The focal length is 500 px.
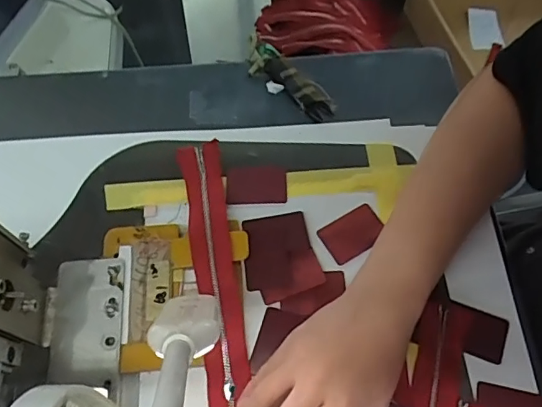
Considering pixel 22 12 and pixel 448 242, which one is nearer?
pixel 448 242

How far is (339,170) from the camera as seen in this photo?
1.437 ft

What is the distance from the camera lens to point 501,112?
37.2 cm

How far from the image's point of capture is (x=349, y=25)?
80.5cm

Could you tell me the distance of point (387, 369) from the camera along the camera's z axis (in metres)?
0.330

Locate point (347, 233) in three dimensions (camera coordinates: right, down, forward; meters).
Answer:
(0.063, 0.025, 0.412)

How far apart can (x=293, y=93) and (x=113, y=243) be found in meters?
0.216

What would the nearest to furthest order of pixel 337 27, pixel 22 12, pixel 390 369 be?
pixel 390 369 → pixel 22 12 → pixel 337 27

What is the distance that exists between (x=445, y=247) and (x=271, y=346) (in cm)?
14.8

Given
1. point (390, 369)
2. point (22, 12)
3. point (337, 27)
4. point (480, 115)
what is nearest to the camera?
point (390, 369)

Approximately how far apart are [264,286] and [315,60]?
9.37 inches

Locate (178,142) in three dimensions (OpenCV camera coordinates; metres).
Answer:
(-0.084, -0.055, 0.450)

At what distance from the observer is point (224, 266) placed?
15.32 inches

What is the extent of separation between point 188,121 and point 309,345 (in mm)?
250

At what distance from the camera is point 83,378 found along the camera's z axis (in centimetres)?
35.8

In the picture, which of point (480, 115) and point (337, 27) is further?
point (337, 27)

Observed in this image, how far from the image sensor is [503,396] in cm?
35.9

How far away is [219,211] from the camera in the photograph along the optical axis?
1.364 feet

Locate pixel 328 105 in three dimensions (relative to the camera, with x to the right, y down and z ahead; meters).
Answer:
(0.055, -0.094, 0.477)

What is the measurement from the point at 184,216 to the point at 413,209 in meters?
0.185

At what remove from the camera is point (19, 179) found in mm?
432

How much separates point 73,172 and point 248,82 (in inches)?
7.29
